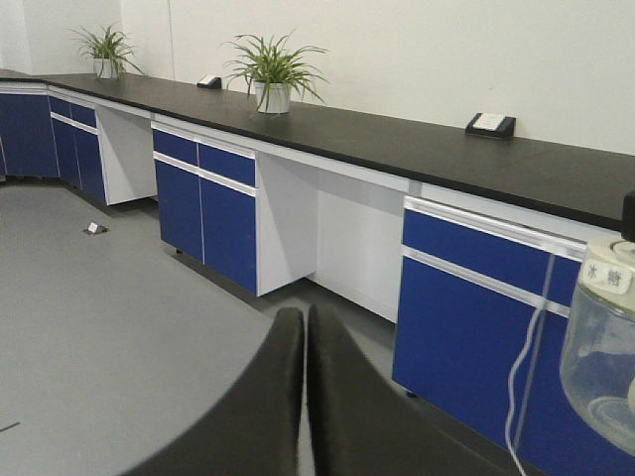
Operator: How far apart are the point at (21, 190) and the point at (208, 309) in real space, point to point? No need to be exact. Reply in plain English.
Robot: Around 2.1 m, point to point.
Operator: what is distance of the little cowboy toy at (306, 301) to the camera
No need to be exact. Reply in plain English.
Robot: I can't tell, because I don't see any little cowboy toy.
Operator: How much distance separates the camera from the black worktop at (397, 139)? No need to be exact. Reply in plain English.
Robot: I'd say 1.7 m.
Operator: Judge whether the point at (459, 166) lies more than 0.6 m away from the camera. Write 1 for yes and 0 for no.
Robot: 1
